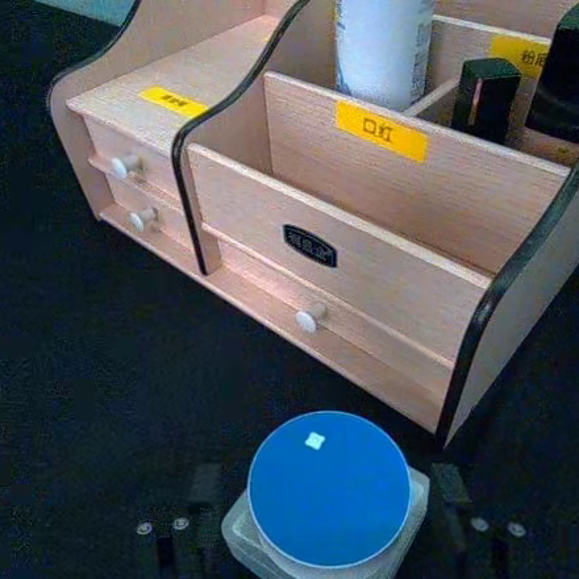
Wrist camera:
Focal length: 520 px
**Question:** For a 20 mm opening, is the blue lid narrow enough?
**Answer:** no

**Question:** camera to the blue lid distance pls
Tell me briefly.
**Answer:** About 161 mm from the camera.

